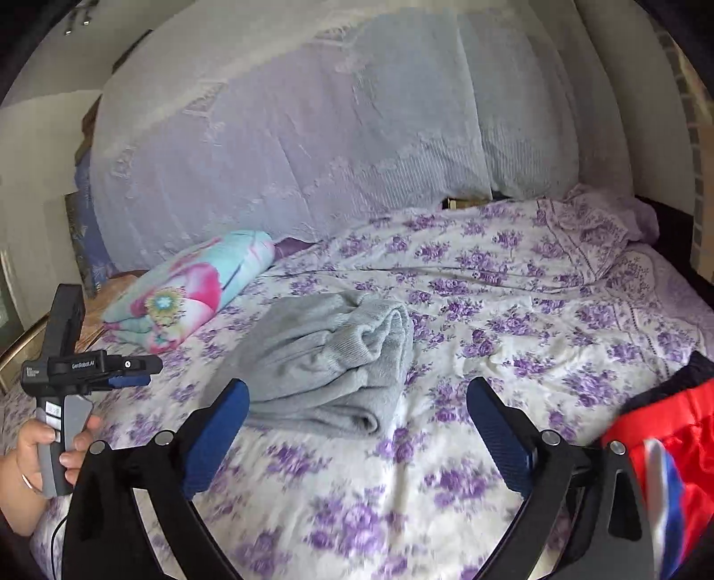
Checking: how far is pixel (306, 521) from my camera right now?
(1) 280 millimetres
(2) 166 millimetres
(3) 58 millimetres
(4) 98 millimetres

2

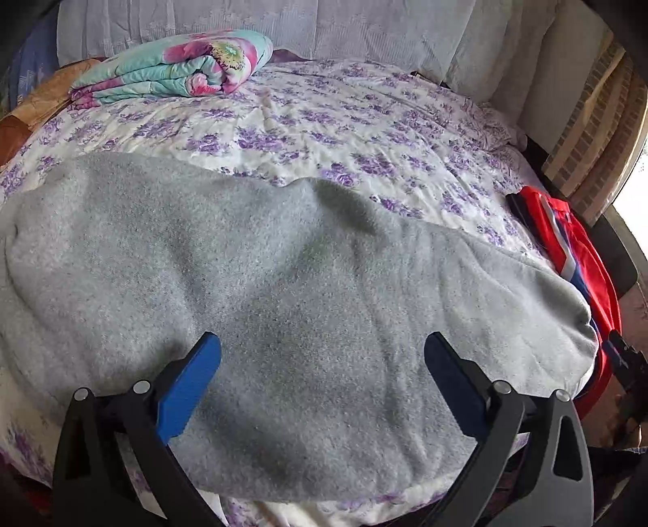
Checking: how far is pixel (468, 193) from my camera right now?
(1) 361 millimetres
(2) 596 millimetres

1

